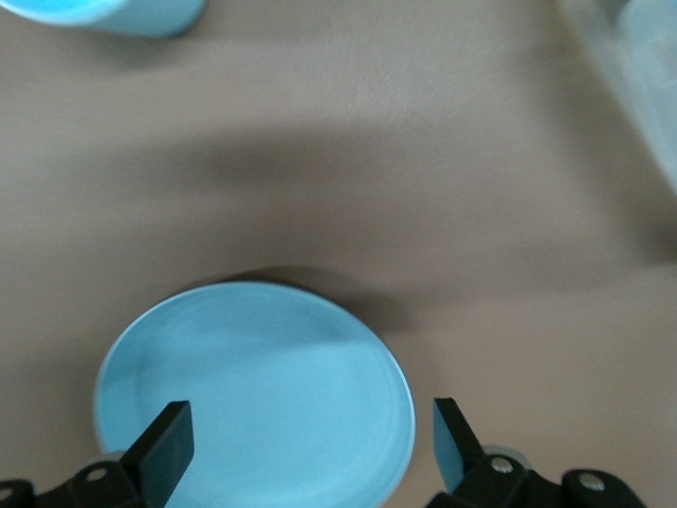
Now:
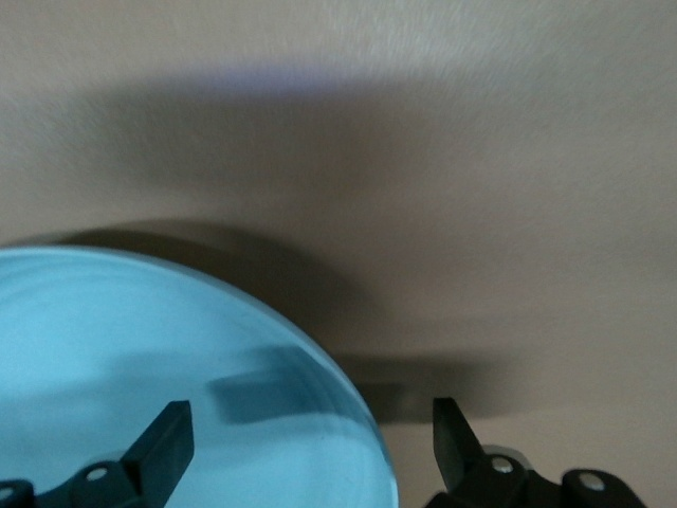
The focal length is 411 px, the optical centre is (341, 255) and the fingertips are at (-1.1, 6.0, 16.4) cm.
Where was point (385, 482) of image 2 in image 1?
[407, 403]
